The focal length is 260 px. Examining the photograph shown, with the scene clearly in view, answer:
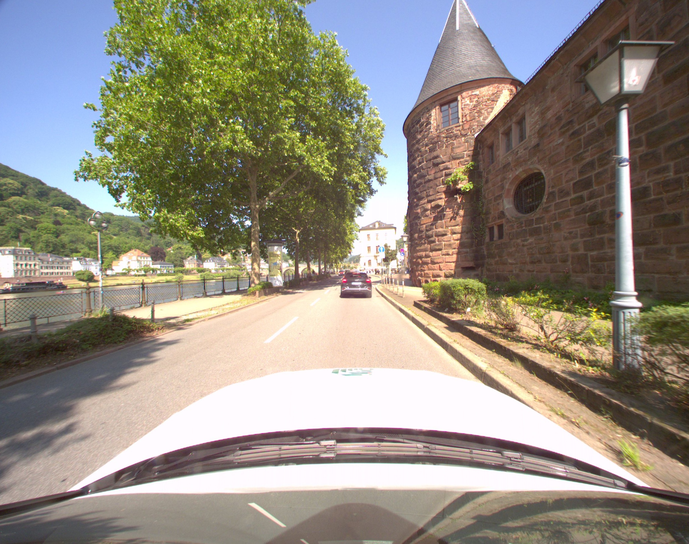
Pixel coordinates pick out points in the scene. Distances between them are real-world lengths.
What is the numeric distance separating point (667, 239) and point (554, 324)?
237 inches

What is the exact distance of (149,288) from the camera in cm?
1264

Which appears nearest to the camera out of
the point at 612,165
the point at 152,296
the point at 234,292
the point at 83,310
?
the point at 612,165

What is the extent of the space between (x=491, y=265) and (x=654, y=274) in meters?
7.58

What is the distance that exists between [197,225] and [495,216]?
16482 mm

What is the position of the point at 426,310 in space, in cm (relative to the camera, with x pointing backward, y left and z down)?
(-796, -238, 121)

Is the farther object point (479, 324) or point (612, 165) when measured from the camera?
point (479, 324)

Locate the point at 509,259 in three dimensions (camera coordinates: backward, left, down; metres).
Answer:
(-12.68, -7.86, -0.53)

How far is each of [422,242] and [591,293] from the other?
10117mm

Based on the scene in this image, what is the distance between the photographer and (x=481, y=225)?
14.8 m

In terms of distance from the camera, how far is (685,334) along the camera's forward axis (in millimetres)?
1865

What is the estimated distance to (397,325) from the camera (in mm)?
7098

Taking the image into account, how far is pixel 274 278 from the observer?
72.1 ft

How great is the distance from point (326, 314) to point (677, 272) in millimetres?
9241

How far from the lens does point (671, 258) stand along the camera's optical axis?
6287 mm

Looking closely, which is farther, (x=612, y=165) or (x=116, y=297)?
(x=116, y=297)

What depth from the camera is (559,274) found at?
31.7ft

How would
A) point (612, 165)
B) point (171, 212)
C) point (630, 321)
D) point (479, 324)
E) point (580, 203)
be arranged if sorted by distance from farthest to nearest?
point (171, 212) > point (580, 203) > point (479, 324) > point (612, 165) > point (630, 321)

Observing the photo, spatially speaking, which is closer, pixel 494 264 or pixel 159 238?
pixel 494 264

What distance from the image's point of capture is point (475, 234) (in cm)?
1484

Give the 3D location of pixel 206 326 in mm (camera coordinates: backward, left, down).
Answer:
(-8267, 4596, 1774)

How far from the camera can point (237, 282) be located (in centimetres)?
2210

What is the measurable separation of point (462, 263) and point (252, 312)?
1175 cm
